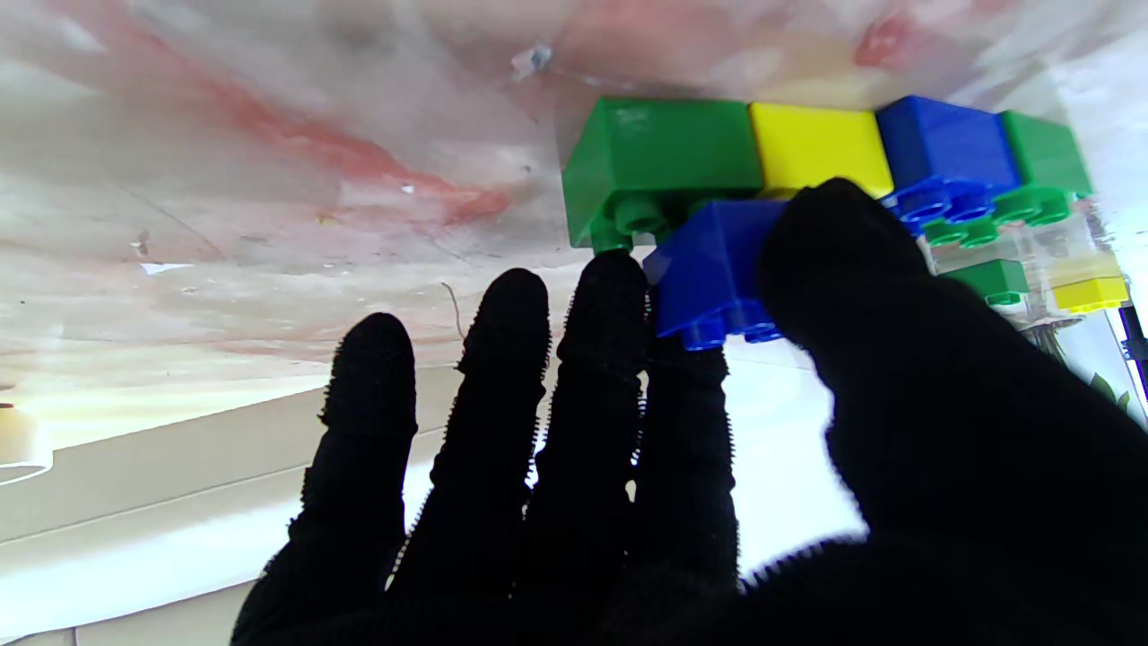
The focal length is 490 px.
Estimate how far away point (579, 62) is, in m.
0.084
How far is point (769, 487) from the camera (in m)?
0.538
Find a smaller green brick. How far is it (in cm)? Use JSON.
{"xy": [998, 281], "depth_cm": 28.0}
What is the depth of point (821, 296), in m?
0.071
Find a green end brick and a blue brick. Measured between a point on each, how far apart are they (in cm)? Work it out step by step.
Green end brick: at (664, 158), depth ≈ 9.5 cm
Blue brick: at (700, 266), depth ≈ 9.4 cm
Gap across the image ≈ 2.2 cm
Depth gap = 9.5 - 9.4 = 0.1 cm
Straight-line distance = sqrt(gap across the image^2 + depth gap^2) = sqrt(2.2^2 + 0.1^2) = 2.2 cm
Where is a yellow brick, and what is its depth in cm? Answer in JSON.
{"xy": [819, 144], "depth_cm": 10.4}
